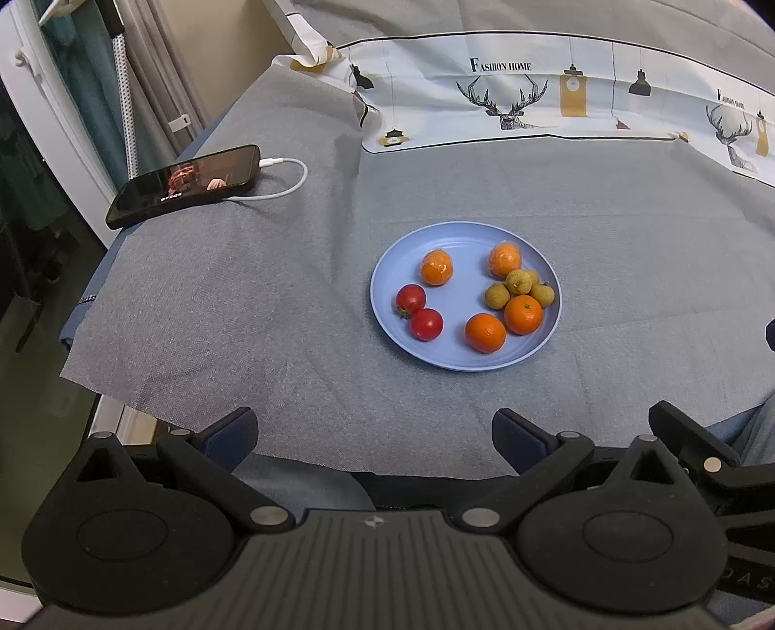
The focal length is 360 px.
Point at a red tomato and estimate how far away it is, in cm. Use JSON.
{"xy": [426, 324], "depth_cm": 34.3}
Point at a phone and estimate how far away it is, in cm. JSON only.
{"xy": [211, 178], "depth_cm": 29.3}
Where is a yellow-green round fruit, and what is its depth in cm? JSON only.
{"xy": [496, 296], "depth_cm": 35.1}
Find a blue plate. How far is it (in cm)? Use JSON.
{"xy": [466, 241], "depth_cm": 41.9}
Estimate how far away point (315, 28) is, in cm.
51.6
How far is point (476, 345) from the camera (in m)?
0.329
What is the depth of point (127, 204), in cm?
28.3
